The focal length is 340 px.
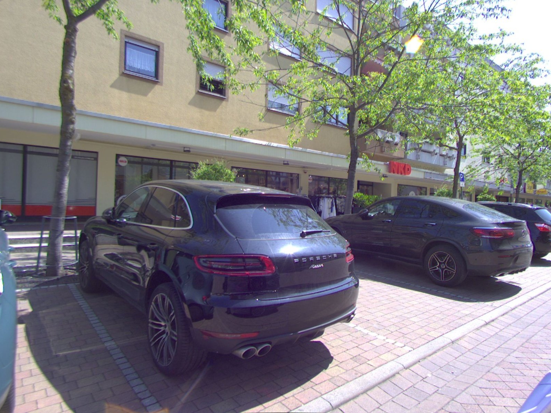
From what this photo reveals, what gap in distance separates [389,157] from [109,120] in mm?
16723

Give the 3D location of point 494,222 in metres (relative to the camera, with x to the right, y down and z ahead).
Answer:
(3.72, 0.26, 5.71)

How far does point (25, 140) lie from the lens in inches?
406

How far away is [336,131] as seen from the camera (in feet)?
60.4

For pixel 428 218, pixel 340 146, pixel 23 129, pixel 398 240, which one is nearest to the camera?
pixel 428 218

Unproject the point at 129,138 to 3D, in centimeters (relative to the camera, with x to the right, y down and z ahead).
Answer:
(-458, -205, 1086)

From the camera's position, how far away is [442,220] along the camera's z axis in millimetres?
6274

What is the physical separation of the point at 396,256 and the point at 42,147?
1052 centimetres

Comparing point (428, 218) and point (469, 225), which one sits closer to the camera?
point (469, 225)

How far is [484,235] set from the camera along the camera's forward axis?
5656mm

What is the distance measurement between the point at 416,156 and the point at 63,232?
68.5 ft

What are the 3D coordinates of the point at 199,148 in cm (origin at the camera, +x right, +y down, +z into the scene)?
(-270, -200, 1225)

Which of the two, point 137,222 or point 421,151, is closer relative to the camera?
point 137,222

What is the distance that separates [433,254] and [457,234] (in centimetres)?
62

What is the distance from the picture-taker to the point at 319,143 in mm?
17627

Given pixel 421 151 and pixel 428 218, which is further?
pixel 421 151

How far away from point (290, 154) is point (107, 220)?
9.98 meters

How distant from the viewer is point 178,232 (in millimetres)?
3005

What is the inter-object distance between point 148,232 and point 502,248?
5.46 metres

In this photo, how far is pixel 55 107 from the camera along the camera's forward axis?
8959 millimetres

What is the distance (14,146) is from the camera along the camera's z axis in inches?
404

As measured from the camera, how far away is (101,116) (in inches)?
378

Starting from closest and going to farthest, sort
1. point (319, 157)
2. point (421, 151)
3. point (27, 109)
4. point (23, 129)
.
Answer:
point (27, 109), point (23, 129), point (319, 157), point (421, 151)
